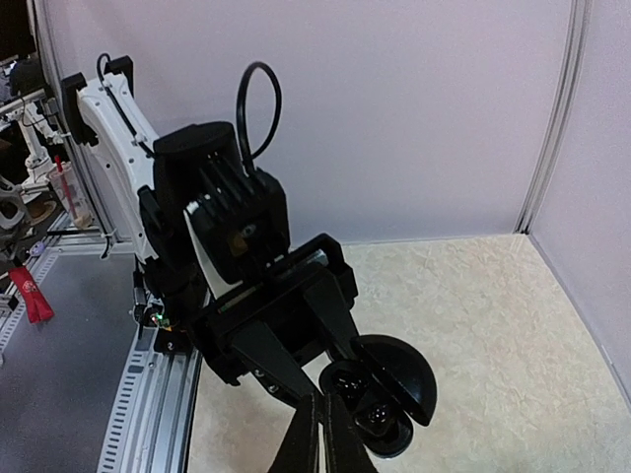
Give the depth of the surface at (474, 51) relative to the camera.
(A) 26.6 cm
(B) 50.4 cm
B
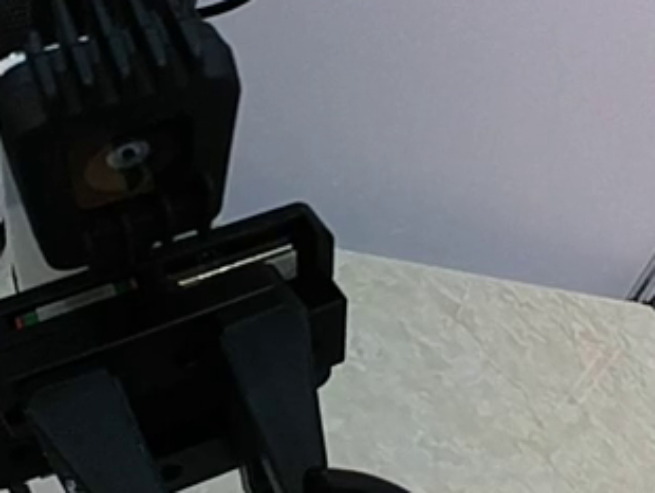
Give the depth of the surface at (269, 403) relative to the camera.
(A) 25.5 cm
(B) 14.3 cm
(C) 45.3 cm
B
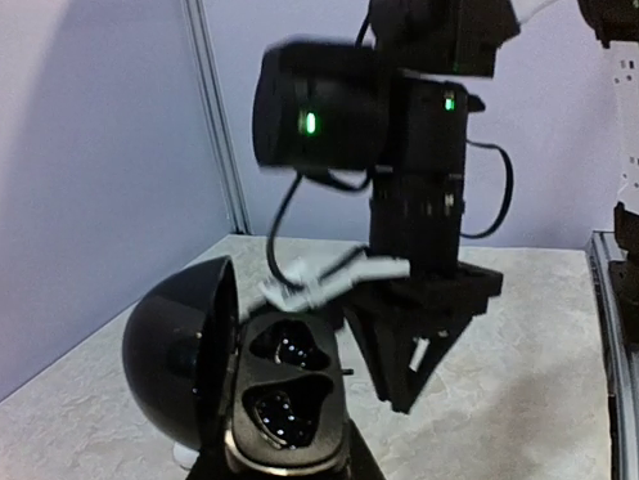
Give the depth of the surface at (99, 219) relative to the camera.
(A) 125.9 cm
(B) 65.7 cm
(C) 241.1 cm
B
